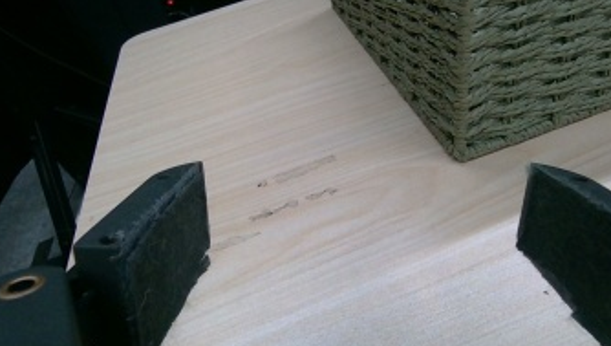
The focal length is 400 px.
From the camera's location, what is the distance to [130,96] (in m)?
0.380

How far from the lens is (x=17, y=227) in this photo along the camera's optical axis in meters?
0.890

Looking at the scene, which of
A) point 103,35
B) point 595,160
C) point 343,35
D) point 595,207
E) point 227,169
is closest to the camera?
point 595,207

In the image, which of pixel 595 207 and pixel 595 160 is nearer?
pixel 595 207

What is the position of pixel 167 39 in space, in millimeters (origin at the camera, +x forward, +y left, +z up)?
(455, 156, 152)

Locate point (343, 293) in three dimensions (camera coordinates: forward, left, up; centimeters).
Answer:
(18.7, -1.8, -5.6)

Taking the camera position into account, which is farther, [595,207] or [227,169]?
[227,169]

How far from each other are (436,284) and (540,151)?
10.3 cm

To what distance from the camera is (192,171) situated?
9.4cm

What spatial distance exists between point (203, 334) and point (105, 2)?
1.087 metres

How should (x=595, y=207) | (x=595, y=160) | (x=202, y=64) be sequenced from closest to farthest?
(x=595, y=207) → (x=595, y=160) → (x=202, y=64)

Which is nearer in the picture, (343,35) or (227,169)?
(227,169)

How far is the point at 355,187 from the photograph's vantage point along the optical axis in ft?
0.756

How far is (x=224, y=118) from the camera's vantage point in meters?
0.315

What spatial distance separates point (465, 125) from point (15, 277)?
0.638 feet

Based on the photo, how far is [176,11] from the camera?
1.169 m

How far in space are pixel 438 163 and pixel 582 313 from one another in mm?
155

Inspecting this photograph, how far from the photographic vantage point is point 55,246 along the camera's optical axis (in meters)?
0.911

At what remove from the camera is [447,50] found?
0.190 metres

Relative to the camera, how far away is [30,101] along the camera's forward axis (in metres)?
0.961

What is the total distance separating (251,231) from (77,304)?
0.160 meters

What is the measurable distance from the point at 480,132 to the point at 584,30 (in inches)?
2.73

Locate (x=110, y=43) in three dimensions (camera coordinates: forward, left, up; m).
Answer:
(1.094, 0.526, 0.353)
